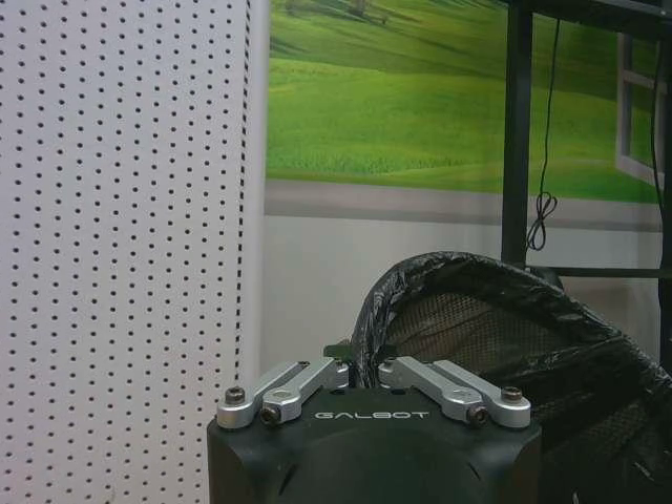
distance the spot at pixel column 106, row 449 and the spot at pixel column 100, row 238
Report lengths in cm. Just the number.
20.7

What's the extra depth of the spot at pixel column 361, row 58 beyond the spot at pixel column 257, row 269? Report lengths in cm. Just the number.
55.5

Which is the closer of the two, the spot at pixel column 106, row 449 or the trash bin near column 503, row 335?
trash bin near column 503, row 335

Would you say the spot at pixel column 364, row 72 or the spot at pixel column 174, row 89 is farther from the camera?
spot at pixel column 364, row 72

Distance of the trash bin near column 503, row 335 relative to the spot at pixel column 174, row 89? Report lengths in cm. Just the number.
38.3

